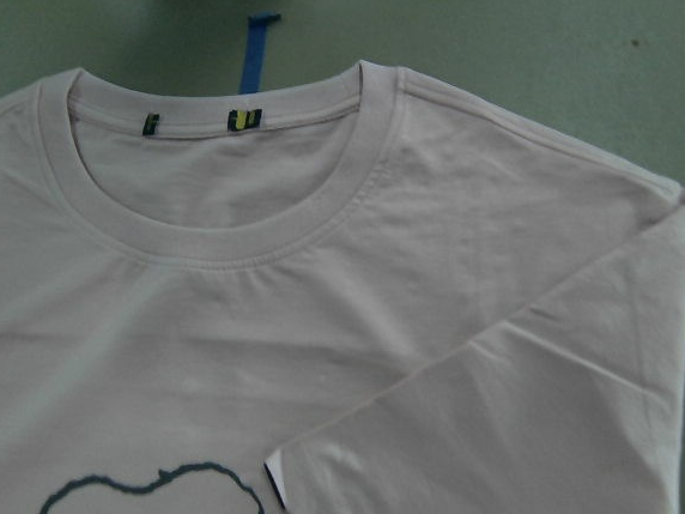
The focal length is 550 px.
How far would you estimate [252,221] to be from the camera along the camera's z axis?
0.26 metres

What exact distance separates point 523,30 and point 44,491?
30.8 centimetres

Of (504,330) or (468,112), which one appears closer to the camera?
(504,330)

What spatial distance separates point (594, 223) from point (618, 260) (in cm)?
1.9

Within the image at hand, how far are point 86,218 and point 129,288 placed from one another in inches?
1.79

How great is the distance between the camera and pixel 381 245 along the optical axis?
25.1cm

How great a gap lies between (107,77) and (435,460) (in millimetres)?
255

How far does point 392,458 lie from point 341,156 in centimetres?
13.8

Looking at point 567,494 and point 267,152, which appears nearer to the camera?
point 567,494

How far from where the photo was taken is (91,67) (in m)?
0.30

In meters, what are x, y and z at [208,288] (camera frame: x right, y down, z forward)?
(-0.062, 0.014, 0.255)

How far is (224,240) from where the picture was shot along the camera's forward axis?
26.1 centimetres

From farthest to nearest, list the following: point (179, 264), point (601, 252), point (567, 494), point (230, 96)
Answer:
point (230, 96) → point (179, 264) → point (601, 252) → point (567, 494)

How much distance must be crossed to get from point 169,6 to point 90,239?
138 millimetres

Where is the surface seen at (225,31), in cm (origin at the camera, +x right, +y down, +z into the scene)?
(-6.3, -12.1, 29.7)

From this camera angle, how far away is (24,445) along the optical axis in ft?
0.80

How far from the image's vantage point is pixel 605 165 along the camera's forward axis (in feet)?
0.82

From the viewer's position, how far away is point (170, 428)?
0.784 feet

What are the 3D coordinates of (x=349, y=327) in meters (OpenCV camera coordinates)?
(0.003, 0.031, 0.242)

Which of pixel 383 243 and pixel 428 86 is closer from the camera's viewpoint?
pixel 383 243

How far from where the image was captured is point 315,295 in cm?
24.9

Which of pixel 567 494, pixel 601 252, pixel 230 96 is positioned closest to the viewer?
pixel 567 494

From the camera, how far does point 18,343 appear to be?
0.26 metres
